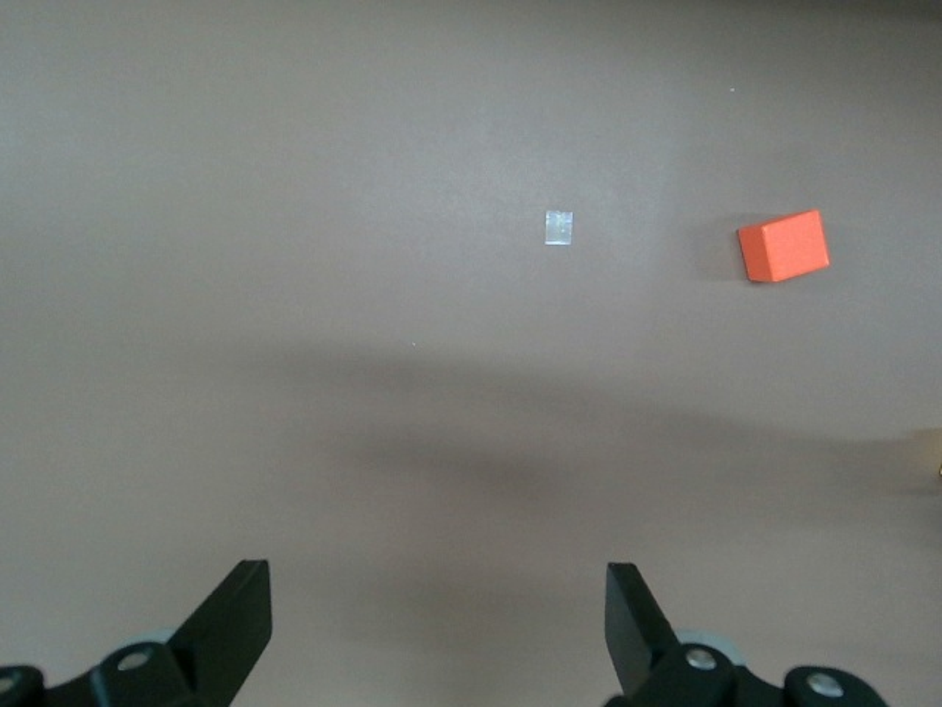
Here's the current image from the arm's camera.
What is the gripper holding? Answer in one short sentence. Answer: The gripper isn't holding anything.
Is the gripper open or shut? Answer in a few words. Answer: Wide open
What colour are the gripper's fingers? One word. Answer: Black
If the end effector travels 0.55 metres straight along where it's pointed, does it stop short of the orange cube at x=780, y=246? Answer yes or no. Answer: No.
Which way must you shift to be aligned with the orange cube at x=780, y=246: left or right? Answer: right
